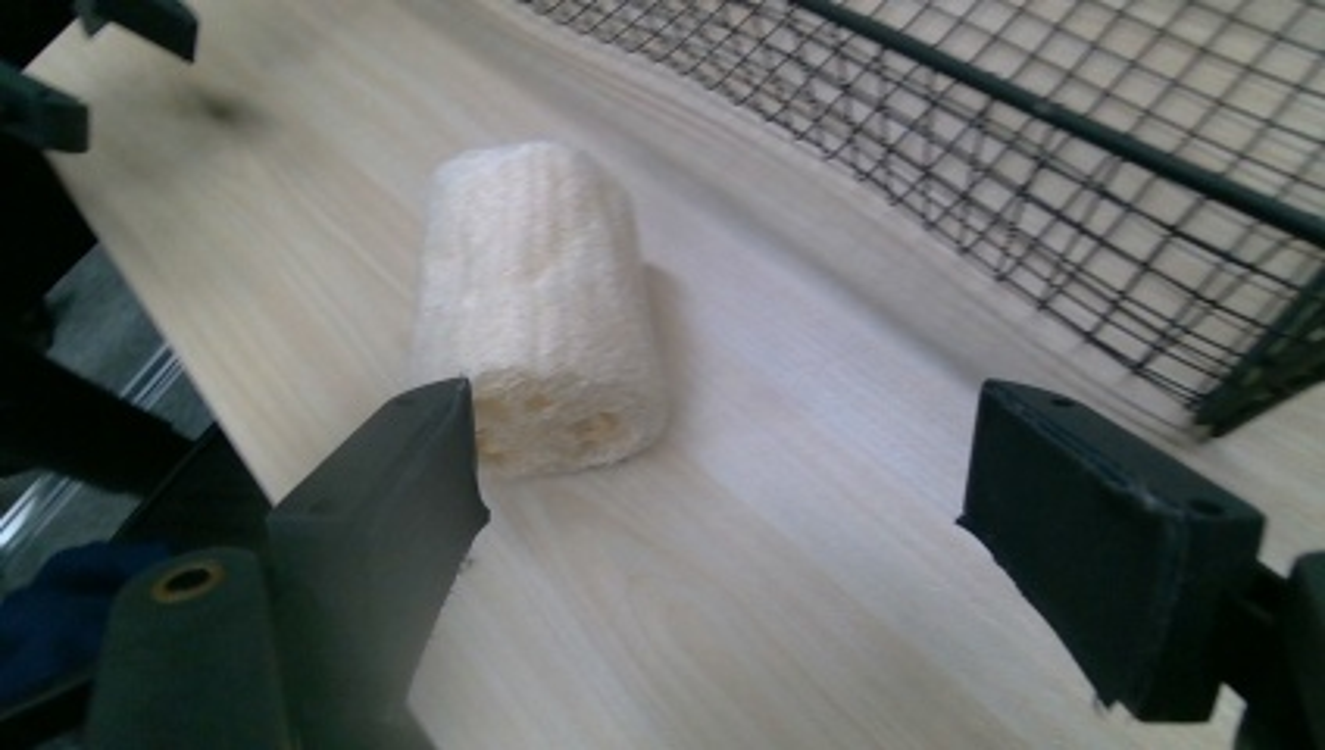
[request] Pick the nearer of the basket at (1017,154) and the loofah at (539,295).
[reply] the loofah
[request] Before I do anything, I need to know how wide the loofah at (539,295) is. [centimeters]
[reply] 6.0 cm
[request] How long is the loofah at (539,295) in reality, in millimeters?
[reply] 92 mm
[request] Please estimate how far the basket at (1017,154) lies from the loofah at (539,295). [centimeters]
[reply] 14.5 cm
